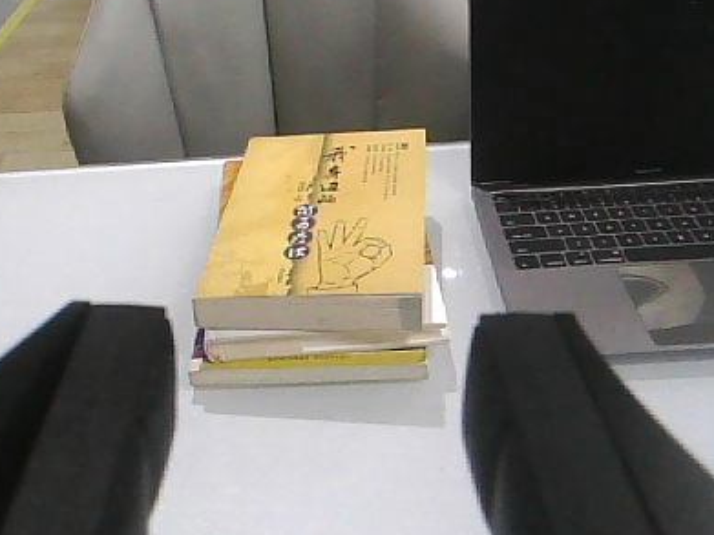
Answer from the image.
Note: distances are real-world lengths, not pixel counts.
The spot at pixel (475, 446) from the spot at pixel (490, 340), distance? 0.5 in
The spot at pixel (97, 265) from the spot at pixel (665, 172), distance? 18.5 in
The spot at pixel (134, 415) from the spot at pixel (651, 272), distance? 23.8 in
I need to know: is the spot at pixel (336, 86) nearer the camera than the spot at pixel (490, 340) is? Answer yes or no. No
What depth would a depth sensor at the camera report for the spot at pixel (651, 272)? 25.6 in
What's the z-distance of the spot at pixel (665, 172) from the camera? 29.7 in
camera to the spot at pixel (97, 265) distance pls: 27.5 in
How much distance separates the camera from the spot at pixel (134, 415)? 3.6 in
